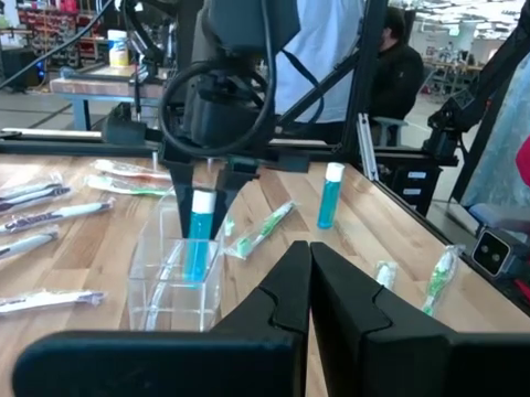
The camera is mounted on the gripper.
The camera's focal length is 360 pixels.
The horizontal offset in the image from the tool tip to the small blue bottle at pixel (x=335, y=169) is 7.5 centimetres right.
The gripper's remaining advance to be level with the small blue bottle at pixel (x=335, y=169) is 41.0 centimetres.
